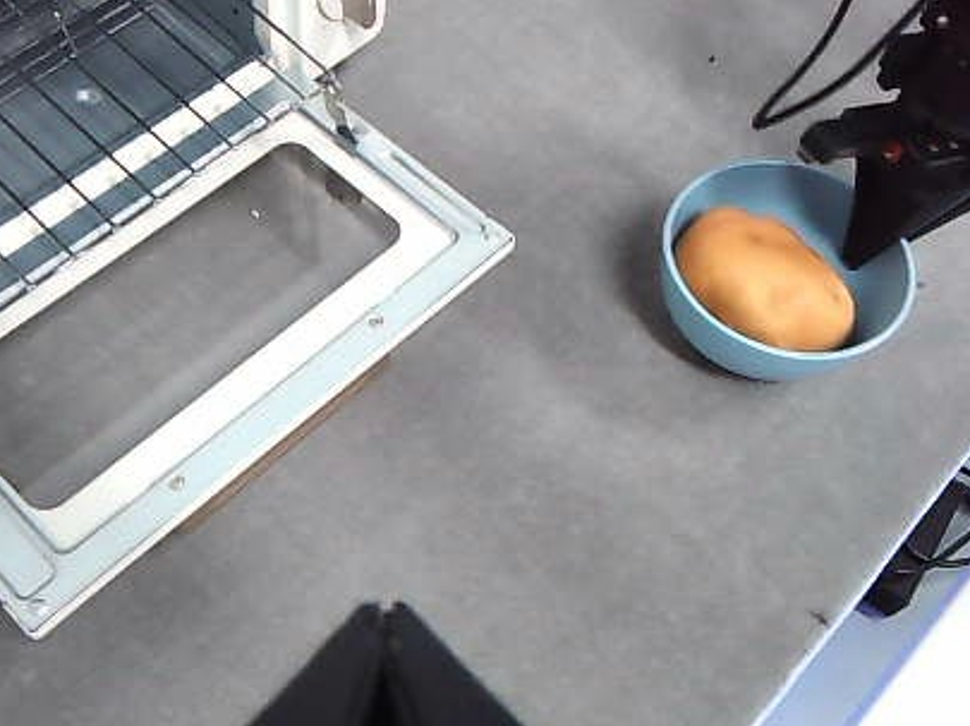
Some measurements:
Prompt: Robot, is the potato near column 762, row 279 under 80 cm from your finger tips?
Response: yes

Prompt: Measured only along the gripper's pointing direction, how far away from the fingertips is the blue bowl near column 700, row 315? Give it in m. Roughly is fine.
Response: Roughly 0.40 m.

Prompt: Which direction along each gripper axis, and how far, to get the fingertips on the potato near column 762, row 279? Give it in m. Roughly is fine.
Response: 0.18 m right, then 0.05 m down, then 0.41 m forward.

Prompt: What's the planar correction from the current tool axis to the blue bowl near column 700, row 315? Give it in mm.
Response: 150 mm right, then 63 mm down.

